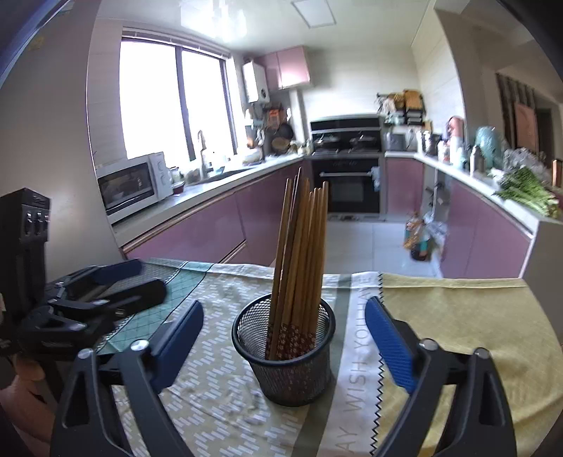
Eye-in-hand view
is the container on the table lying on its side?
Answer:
No, it's upright
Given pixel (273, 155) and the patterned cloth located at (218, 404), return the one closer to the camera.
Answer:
The patterned cloth located at (218, 404).
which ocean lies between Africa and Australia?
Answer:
The Indian Ocean lies between Africa and Australia.
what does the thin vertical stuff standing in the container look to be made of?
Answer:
Wood, by the look of it
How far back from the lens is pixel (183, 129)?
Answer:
1.51 m.
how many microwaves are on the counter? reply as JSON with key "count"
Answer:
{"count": 1}
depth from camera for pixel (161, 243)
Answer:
0.73 m.
